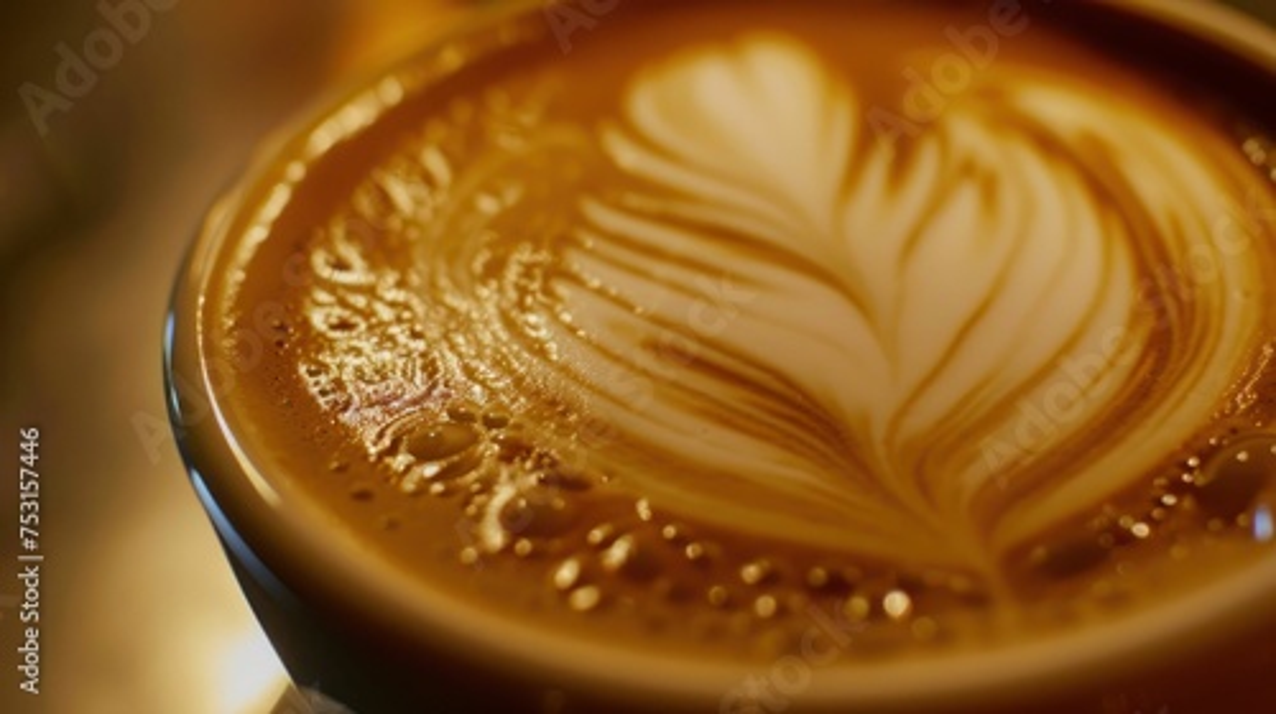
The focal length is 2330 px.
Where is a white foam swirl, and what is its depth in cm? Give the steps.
Pixel: (899, 302)
Edge pixels: (572, 291), (1256, 322)
Size in pixels = sqrt((1256 - 572)**2 + (322 - 291)**2) = 685 px
Actual size ~ 5.3 cm
Distance = focal length * actual size / size in pixels = 2330 * 5.3 / 685 = 18.0 cm
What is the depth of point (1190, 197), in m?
0.191
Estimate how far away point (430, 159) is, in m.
0.205
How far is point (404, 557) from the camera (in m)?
0.160
